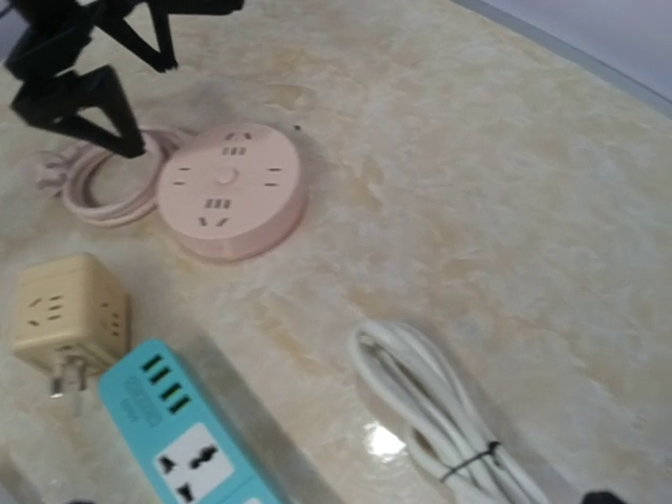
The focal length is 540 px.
(1) nearer the camera? the spot at pixel (51, 237) or the beige cube adapter at (65, 315)
Solution: the beige cube adapter at (65, 315)
(2) Work out which of the spot at pixel (624, 423) and the spot at pixel (229, 378) is closer to the camera.
Solution: the spot at pixel (624, 423)
(3) Say how far the spot at pixel (76, 142) is from the beige cube adapter at (65, 315). (Unit: centimeters)
Solution: 22.1 centimeters
(4) How far from the camera would you say the spot at pixel (519, 479) is? (Unit: centimeters)
Solution: 24.3 centimeters
(5) I wonder if the spot at pixel (76, 142) is further away from the camera than the spot at pixel (266, 358). (Y/N)
Solution: Y
(6) I'd like to know the distance between the spot at pixel (229, 378) and the spot at pixel (51, 237). (Unit: centimeters)
Solution: 19.5 centimeters
(7) Please give distance of the spot at pixel (624, 423) from the spot at pixel (266, 358). (Unit: centimeters)
Solution: 21.0 centimeters
(8) camera to the spot at pixel (485, 56) distance pls
(Unit: centimeters)
Solution: 42.9 centimeters
